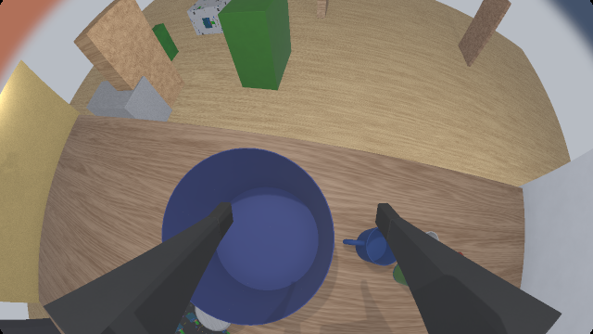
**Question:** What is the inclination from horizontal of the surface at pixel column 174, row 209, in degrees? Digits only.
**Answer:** 90

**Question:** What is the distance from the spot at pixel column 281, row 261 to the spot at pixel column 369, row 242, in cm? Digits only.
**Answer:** 19.7

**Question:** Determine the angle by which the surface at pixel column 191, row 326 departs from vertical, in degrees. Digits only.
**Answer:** 0

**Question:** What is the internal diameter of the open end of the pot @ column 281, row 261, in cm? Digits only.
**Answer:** 24.7

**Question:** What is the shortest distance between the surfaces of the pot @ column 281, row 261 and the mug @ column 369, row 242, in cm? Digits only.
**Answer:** 4.1

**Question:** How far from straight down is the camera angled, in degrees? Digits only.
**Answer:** 20

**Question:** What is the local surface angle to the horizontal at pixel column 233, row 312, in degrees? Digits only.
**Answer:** 90

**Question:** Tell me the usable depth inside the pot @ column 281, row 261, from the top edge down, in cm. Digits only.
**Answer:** 19.4

